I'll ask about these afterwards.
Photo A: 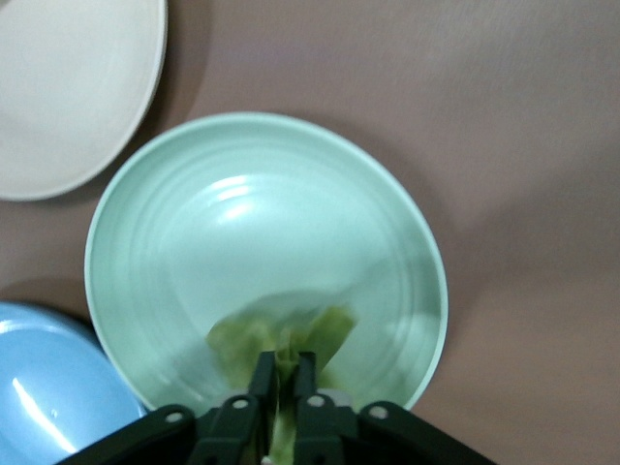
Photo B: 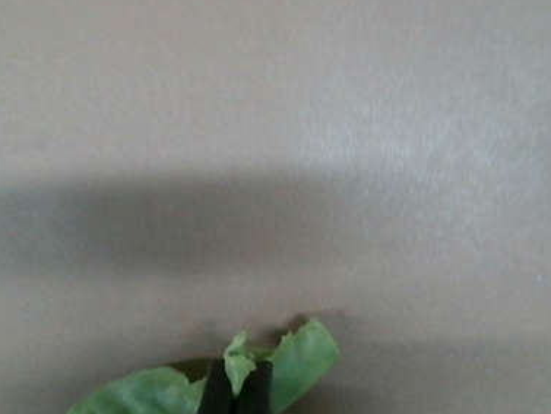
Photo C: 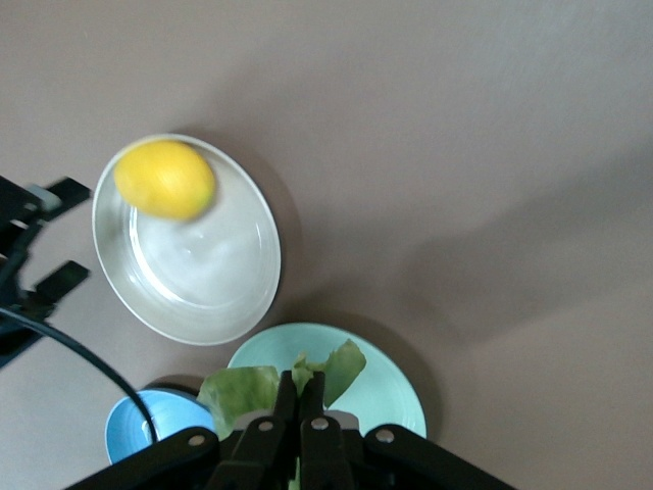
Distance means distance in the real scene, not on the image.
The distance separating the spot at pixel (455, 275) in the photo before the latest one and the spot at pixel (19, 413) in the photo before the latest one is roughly 14 cm.
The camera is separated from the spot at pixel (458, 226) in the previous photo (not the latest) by 17 cm.
